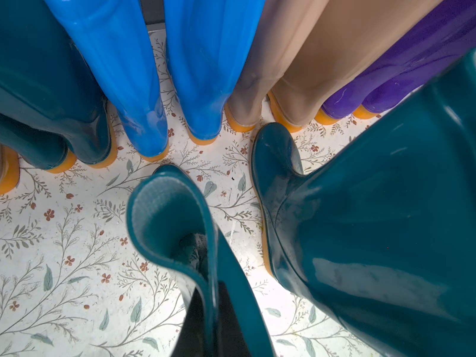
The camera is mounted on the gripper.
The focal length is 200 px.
Input: How far must the arm move sideways so the gripper is aligned with the teal boot near (378, 242)? [mm] Count right as positive.
Output: 113
Input: Would moving the gripper 20 millimeters in its pointing direction leave it still before the teal boot near (378, 242)?
Output: yes
